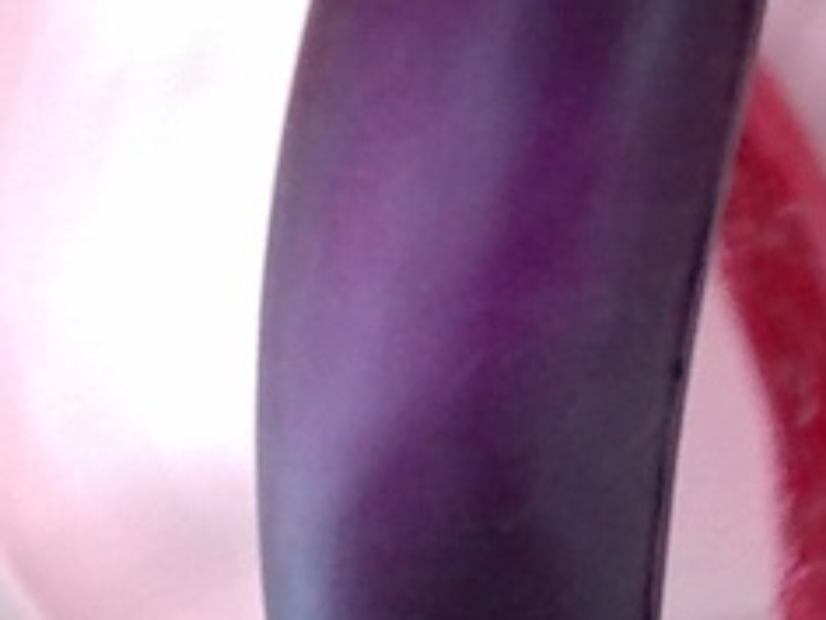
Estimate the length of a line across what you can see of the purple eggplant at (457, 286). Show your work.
Actual size ~ 3.5 cm
Opposite edges: (267, 255), (695, 326)
Size in pixels = sqrt((695 - 267)**2 + (326 - 255)**2) = 434 px
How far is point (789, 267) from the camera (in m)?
0.182
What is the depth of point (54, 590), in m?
0.215
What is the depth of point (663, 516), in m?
0.117
